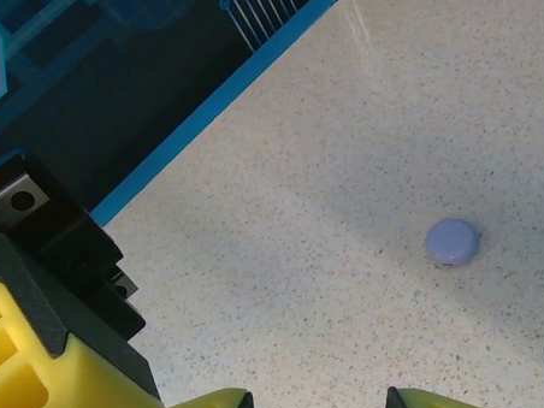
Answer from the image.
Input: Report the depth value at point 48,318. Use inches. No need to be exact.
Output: Roughly 4 inches.
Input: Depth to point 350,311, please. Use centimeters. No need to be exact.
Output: It's roughly 46 centimeters from the lens.
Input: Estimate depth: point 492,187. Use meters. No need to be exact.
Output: Depth: 0.47 meters.
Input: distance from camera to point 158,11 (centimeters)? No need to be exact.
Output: Roughly 73 centimeters from the viewpoint.
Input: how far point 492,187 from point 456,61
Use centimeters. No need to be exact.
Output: About 21 centimeters apart.
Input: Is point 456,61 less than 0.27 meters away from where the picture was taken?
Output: No
